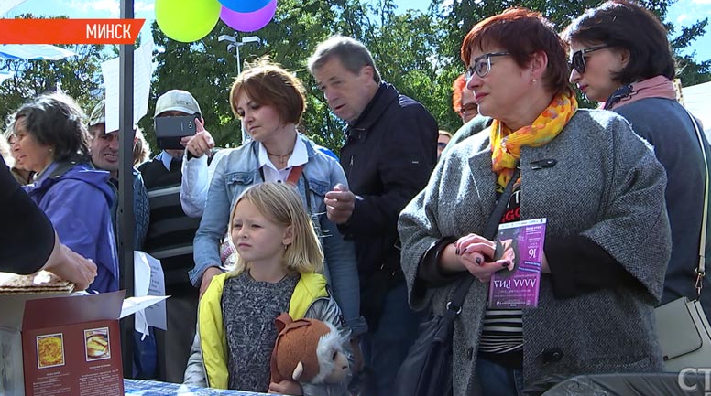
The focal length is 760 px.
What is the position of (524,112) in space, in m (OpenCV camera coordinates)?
(0.45, -0.23, 2.02)

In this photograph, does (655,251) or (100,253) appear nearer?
(655,251)

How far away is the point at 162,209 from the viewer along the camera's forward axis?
11.4 feet

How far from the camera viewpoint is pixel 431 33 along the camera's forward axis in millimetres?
25775

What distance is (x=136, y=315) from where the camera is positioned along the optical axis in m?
2.75

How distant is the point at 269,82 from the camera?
2844mm

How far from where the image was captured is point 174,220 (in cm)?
344

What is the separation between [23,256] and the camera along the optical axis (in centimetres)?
108

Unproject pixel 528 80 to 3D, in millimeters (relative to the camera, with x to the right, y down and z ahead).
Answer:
(455, -309, 2016)

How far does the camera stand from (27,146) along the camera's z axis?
2.85 m

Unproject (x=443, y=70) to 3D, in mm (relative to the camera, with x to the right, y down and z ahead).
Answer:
(2919, -4208, 25238)

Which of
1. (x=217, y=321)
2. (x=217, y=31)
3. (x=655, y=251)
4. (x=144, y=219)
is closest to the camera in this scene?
(x=655, y=251)

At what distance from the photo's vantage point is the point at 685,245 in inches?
85.5

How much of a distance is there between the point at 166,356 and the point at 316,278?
4.25 ft

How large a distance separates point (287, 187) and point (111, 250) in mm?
752

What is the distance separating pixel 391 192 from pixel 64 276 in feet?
5.34

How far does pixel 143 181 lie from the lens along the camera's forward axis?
355 centimetres

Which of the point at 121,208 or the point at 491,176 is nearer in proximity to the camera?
the point at 491,176

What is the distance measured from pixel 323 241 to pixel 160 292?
658 millimetres

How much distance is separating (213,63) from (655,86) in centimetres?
1776

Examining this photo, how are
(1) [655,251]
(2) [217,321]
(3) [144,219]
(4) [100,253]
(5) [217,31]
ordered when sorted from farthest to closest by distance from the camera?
1. (5) [217,31]
2. (3) [144,219]
3. (4) [100,253]
4. (2) [217,321]
5. (1) [655,251]

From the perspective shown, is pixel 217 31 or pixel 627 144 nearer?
pixel 627 144

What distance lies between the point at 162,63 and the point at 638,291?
19.2m
